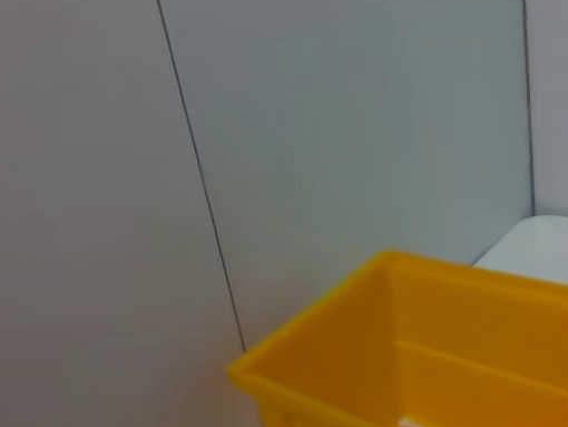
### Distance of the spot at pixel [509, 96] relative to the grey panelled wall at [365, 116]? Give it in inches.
8.8 inches

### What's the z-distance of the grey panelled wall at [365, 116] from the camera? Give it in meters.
0.490 meters

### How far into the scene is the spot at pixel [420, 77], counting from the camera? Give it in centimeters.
53.4 centimeters

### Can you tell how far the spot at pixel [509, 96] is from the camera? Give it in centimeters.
64.8 centimeters

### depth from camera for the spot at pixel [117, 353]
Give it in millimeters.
358 millimeters

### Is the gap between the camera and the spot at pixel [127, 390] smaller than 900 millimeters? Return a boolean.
True

